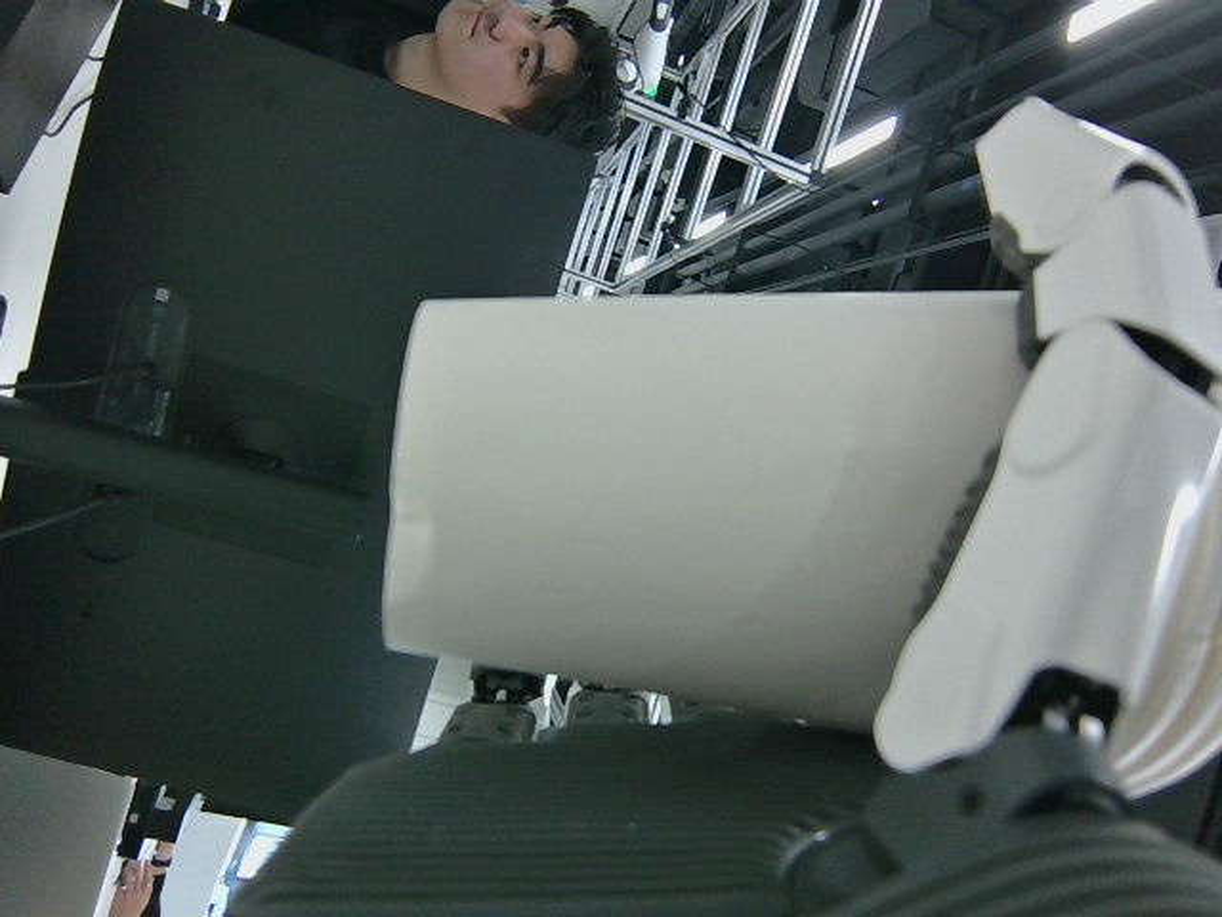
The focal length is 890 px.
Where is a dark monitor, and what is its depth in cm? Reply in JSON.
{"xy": [270, 199], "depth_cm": 57.2}
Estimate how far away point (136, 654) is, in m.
0.625
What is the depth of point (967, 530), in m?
0.109
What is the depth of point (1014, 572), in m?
0.078
